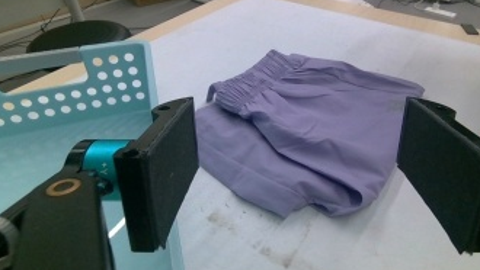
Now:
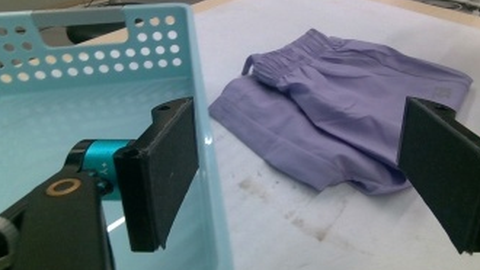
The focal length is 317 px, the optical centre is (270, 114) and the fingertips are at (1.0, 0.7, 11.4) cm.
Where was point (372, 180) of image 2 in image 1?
[332, 203]
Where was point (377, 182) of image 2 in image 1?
[337, 204]
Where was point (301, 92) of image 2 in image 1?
[262, 120]
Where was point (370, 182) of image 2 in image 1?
[330, 204]
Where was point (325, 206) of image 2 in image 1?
[290, 232]
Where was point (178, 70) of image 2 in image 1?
[142, 103]
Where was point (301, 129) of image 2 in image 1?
[264, 158]
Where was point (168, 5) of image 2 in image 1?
[126, 42]
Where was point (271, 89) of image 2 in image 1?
[234, 116]
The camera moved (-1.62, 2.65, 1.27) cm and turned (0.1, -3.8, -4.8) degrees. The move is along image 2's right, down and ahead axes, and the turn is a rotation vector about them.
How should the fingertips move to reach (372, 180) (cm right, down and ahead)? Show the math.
In image 1: (332, 203)
Lens distortion: small
Without the rotation = (332, 203) rotated by (-0.1, 3.8, 4.8) degrees = (346, 211)
Disparity in y = 211 - 180 = 31 px
Pixels from centre = 211 - 114 = 97 px
Depth = (focal length × move down - pixels from centre × move ahead) / disparity = (317 × 2.65 - 97 × 1.27) / 31 = (840.05 - 123.19) / 31 = 716.86 / 31 = 23.1 cm
Right of the camera = (x - centre x) × depth / focal length = (372 - 270) × 23.1 / 317 = 7.4 cm
Down from the camera = (y - centre y) × depth / focal length = (180 - 114) × 23.1 / 317 = 4.8 cm
Offset = (right, down, depth) - fingertips = (7.4, 4.8, 23.1) - (1.0, 0.7, 11.4) = (6.4, 4.1, 11.7) cm
Between the fingers? no
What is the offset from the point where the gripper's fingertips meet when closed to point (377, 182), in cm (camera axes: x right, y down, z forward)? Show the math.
In image 1: (337, 204)
Lens distortion: small
Without the rotation = (337, 204) rotated by (-0.1, 3.8, 4.8) degrees = (351, 212)
Disparity in y = 212 - 182 = 30 px
Pixels from centre = 212 - 114 = 98 px
Depth = (focal length × move down - pixels from centre × move ahead) / disparity = (317 × 2.65 - 98 × 1.27) / 30 = (840.05 - 124.46) / 30 = 715.59 / 30 = 23.9 cm
Right of the camera = (x - centre x) × depth / focal length = (377 - 270) × 23.9 / 317 = 8.1 cm
Down from the camera = (y - centre y) × depth / focal length = (182 - 114) × 23.9 / 317 = 5.1 cm
Offset = (right, down, depth) - fingertips = (8.1, 5.1, 23.9) - (1.0, 0.7, 11.4) = (7.1, 4.4, 12.5) cm
Between the fingers? no
